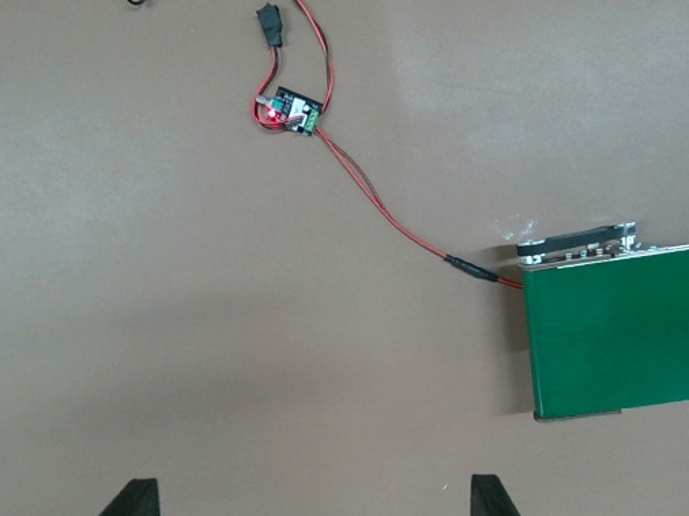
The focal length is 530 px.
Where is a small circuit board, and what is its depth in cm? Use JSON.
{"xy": [300, 112], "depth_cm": 52.9}
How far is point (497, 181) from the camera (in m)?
0.544
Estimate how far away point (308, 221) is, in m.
0.559
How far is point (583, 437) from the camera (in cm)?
59.1
